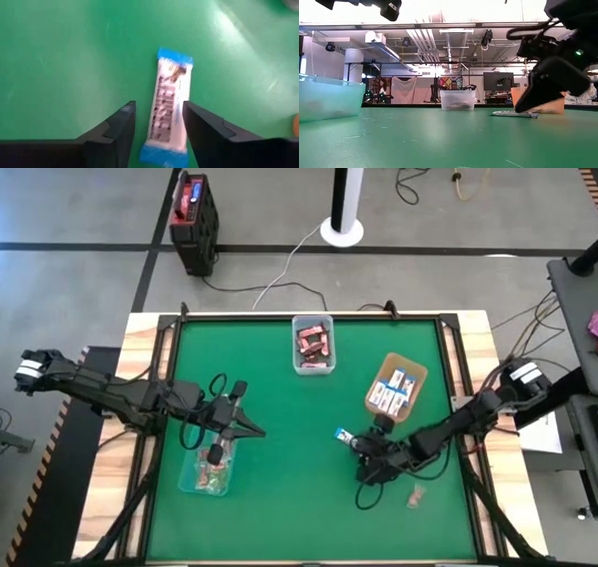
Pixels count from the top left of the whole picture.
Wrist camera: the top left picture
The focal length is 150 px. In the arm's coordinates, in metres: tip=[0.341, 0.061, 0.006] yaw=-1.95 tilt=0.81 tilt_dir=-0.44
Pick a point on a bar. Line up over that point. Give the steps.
Bar: pixel (168, 105)
Spot straight below the gripper: (161, 112)
Offset right in the picture ≈ 0.005 m
Offset up in the picture ≈ 0.006 m
Picture right, in the arm's axes = (cos(yaw), sin(yaw)) = (cos(-1.95), sin(-1.95)) = (-0.370, -0.929)
Picture up, in the arm's axes = (-sin(yaw), cos(yaw)) = (0.929, -0.370)
Move = offset right · picture right + offset up · picture up = 0.005 · (-0.370, -0.929) + 0.006 · (0.929, -0.370) = (0.004, -0.007) m
Goal = tip + move = (0.341, 0.061) + (0.004, -0.007) = (0.345, 0.054) m
Distance to move = √(0.004² + (-0.007)²) = 0.008 m
Lined up before the move (within 0.02 m)? 0.008 < 0.02, so yes
